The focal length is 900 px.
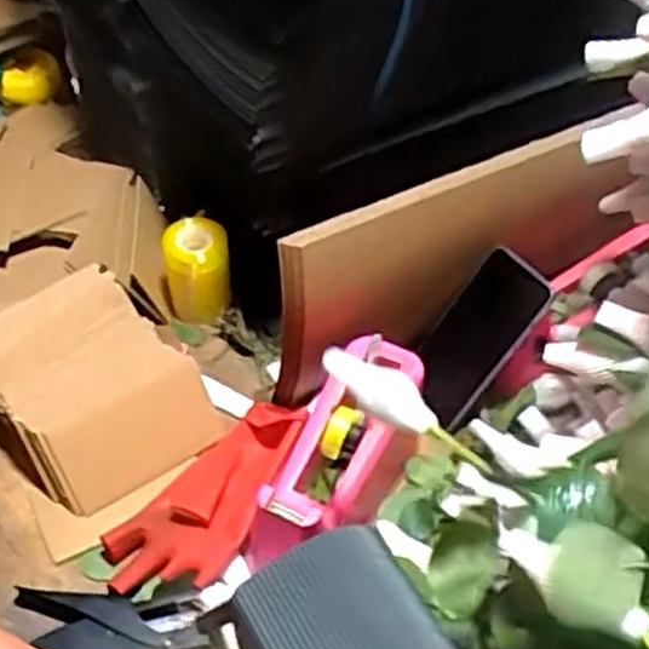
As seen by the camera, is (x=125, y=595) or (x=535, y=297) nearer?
(x=125, y=595)

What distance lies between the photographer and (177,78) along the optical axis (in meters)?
0.789

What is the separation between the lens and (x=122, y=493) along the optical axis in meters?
0.739

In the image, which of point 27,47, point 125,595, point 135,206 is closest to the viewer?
point 125,595

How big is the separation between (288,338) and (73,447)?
0.201 m

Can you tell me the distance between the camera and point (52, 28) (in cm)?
117.3

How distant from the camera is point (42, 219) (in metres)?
0.931

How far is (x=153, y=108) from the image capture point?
88.2 centimetres

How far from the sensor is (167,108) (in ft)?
2.771

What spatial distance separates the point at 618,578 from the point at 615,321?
0.894ft

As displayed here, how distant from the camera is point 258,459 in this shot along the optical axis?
0.781m

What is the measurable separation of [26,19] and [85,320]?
1.790ft

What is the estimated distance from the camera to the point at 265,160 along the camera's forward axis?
0.699 metres

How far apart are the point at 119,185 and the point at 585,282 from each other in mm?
486

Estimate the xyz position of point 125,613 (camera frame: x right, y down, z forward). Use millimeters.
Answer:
(-149, 216, 658)

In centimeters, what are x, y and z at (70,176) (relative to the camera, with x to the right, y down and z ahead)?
(-28.3, -16.5, 100.6)

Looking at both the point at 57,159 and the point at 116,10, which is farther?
the point at 57,159

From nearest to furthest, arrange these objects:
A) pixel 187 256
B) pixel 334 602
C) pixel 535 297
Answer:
1. pixel 334 602
2. pixel 535 297
3. pixel 187 256

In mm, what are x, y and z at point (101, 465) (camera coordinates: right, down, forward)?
(-185, 117, 736)

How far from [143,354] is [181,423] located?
0.243 feet

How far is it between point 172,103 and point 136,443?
1.026 ft

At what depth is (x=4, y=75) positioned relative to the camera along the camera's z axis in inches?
44.60
